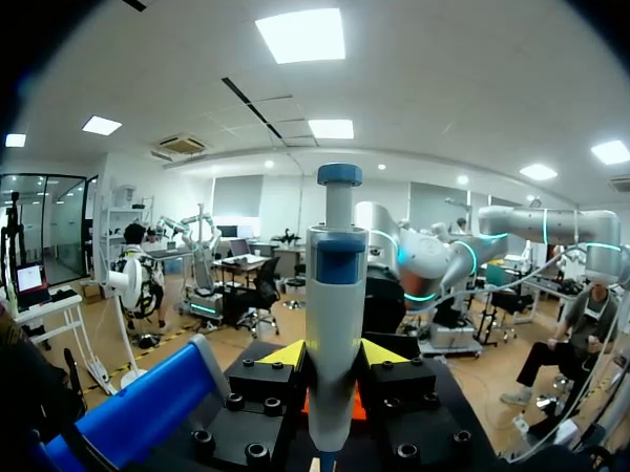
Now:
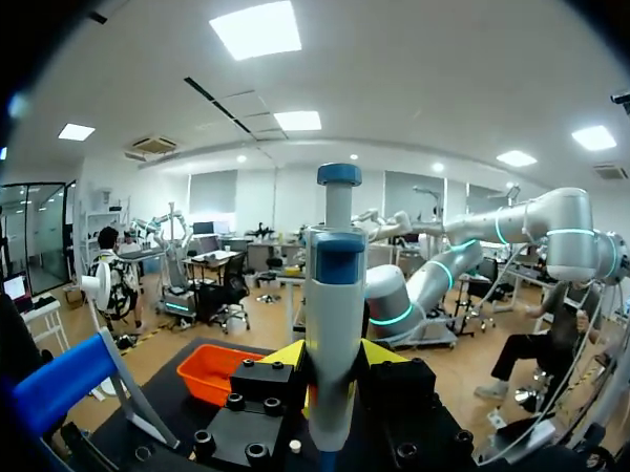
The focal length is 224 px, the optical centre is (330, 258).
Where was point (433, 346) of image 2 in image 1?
[459, 355]
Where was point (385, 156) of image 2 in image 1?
[413, 167]
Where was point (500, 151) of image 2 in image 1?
[523, 165]
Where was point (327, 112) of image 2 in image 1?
[361, 122]
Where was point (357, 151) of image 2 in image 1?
[385, 161]
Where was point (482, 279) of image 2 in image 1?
[507, 290]
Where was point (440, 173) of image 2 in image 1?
[464, 185]
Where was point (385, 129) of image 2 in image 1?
[415, 141]
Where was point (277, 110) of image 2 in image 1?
[312, 117]
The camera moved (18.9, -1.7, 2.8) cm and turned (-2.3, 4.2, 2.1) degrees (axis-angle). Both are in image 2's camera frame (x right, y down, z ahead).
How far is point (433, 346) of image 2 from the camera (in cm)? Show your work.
In image 1: (459, 355)
Lens distortion: too large to triangulate
Depth by eye ≈ 200.7 cm
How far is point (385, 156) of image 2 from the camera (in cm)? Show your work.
In image 1: (413, 167)
Lens distortion: too large to triangulate
Depth by eye ≈ 386.7 cm
